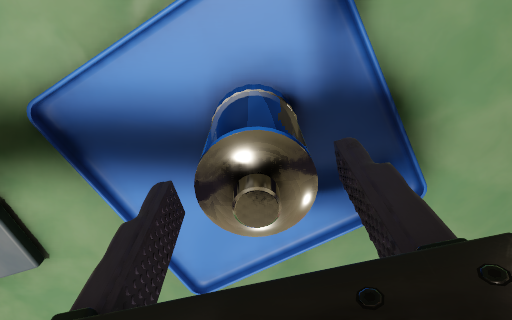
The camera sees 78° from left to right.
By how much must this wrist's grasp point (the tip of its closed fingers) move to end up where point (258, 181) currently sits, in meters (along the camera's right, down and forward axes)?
(0.001, 0.000, -0.023)

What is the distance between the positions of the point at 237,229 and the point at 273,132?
1.99 inches

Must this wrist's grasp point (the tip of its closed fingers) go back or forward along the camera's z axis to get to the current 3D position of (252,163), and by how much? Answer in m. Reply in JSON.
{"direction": "back", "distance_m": 0.019}

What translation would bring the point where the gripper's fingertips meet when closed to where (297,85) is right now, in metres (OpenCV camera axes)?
(0.027, -0.058, 0.055)

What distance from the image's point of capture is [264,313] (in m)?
0.058

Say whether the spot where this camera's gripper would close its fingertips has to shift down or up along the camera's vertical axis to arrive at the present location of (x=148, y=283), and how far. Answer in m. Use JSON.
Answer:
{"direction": "down", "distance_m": 0.033}

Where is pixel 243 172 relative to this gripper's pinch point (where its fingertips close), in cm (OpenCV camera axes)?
(-0.5, -0.4, -1.7)

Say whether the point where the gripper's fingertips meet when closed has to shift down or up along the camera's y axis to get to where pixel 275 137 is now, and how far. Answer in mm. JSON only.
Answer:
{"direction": "up", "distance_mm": 18}

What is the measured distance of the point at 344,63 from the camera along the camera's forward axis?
0.662ft

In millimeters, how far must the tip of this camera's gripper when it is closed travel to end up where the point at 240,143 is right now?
26

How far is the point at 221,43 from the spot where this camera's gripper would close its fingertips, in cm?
9.4

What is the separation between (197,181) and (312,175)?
5.1cm

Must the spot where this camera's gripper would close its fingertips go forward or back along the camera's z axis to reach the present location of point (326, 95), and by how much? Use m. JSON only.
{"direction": "forward", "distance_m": 0.058}

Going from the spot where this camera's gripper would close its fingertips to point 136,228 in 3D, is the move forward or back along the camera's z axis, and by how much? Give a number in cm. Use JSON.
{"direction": "back", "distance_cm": 3.4}

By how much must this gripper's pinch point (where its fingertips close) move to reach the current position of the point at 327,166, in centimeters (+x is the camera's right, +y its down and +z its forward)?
(5.3, -0.4, 8.2)

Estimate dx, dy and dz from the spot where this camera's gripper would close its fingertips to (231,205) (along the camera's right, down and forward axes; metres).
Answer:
(-0.011, 0.012, -0.010)

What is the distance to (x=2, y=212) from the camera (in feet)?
0.797

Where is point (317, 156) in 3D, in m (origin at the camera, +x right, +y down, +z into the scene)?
(0.045, -0.003, 0.230)

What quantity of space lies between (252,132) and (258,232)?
0.165 feet

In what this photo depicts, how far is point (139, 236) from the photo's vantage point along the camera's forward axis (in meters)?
0.115
